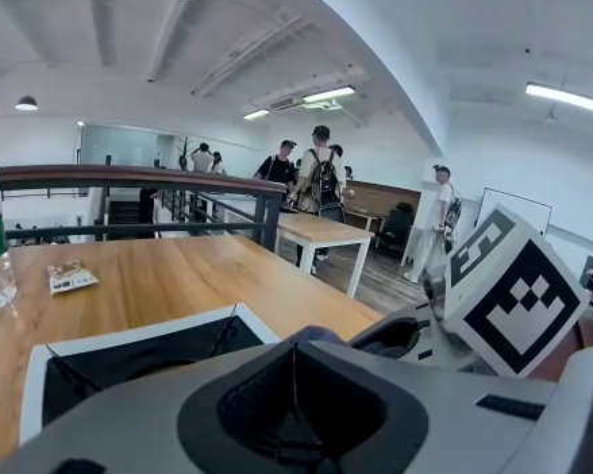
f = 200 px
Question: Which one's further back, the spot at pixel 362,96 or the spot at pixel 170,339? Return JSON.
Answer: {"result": "spot at pixel 362,96"}

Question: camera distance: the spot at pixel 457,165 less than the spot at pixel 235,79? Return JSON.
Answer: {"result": true}

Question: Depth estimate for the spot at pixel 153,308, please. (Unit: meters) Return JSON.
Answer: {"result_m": 0.31}

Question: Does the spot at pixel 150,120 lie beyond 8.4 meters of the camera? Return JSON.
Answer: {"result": false}

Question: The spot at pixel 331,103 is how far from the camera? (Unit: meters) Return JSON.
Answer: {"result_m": 3.56}

